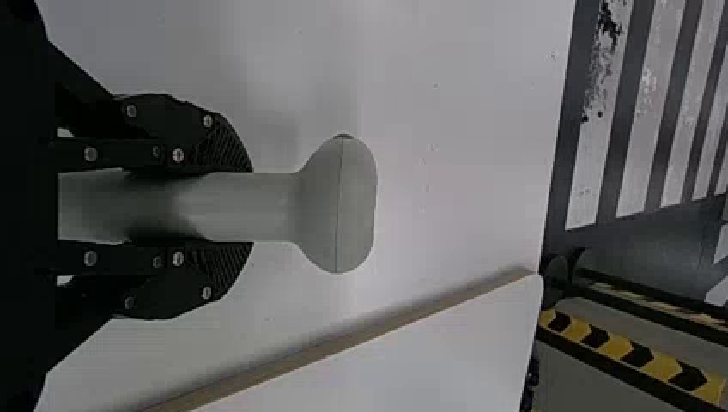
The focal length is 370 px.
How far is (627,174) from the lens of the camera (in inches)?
101.33

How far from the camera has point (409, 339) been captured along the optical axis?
0.323 meters

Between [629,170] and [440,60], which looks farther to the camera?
[629,170]

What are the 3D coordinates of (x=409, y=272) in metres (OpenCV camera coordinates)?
(0.036, 0.061, 0.334)

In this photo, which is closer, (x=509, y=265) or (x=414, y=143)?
(x=414, y=143)

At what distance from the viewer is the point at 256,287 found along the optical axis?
24.9 cm

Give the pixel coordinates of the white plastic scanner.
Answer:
(337, 206)

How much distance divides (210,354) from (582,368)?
7.420 ft

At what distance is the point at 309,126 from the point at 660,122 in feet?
11.219

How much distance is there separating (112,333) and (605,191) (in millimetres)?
2763

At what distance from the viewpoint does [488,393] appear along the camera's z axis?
1.413 feet

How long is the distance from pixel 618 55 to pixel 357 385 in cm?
258.2

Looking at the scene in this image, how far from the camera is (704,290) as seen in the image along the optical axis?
492.0 centimetres

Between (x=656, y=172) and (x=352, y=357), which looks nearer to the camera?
(x=352, y=357)

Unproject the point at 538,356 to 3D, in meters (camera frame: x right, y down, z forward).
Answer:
(0.985, 0.889, 2.166)

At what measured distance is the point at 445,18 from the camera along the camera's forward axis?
0.307 meters

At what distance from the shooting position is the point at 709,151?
3781 millimetres

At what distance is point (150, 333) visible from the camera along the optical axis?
0.703 ft
